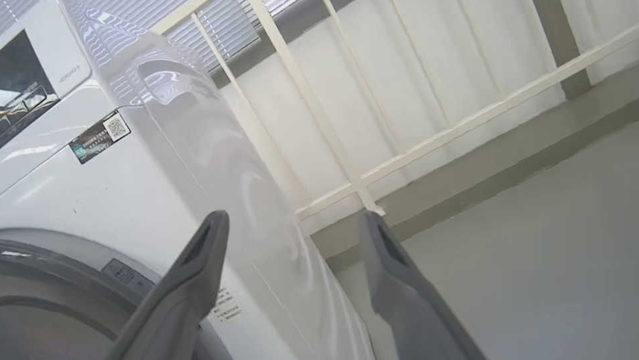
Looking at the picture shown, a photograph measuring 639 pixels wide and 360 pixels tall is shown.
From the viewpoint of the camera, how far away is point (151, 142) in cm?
31.6

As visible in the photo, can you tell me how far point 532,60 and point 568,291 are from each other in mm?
763

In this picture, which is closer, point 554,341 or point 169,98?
point 169,98

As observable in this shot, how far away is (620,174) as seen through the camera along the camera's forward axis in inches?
36.02

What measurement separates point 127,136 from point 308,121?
0.88 meters

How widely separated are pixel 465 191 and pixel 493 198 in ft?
0.29

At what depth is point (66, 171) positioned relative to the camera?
0.985ft

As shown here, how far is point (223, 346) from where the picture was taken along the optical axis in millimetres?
353

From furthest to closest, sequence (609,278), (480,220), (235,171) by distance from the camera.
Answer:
(480,220), (609,278), (235,171)

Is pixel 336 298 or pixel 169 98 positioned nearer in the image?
pixel 169 98

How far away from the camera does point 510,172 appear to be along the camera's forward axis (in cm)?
110.2

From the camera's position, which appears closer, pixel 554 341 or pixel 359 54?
pixel 554 341

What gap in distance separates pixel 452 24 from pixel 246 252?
1.03m

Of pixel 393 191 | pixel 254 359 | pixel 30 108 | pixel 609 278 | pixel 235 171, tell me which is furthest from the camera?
pixel 393 191

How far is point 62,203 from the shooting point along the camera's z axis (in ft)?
1.01

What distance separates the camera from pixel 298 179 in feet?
3.90

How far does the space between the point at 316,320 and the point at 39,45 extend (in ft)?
1.65

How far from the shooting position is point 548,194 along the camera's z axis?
99.8 cm

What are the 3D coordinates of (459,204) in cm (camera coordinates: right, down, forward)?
(45.0, 8.0, 111.7)

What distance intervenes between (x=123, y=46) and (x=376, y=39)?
0.89 metres

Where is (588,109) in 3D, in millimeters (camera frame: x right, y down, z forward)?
(889, -234, 1146)

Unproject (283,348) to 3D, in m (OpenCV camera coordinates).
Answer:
(-0.041, 0.188, 0.368)

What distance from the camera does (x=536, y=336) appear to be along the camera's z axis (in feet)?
2.16
